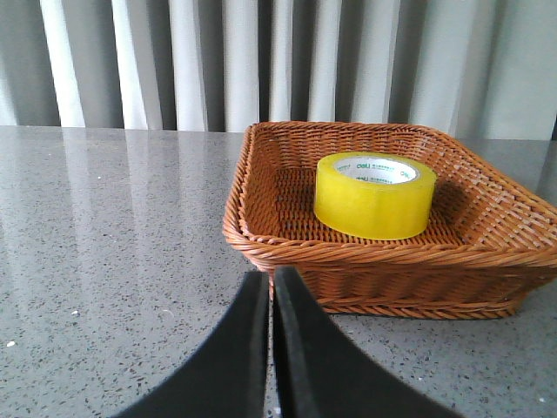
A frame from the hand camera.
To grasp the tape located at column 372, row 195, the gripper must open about 106 millimetres.
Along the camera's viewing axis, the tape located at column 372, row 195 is 365 millimetres out.
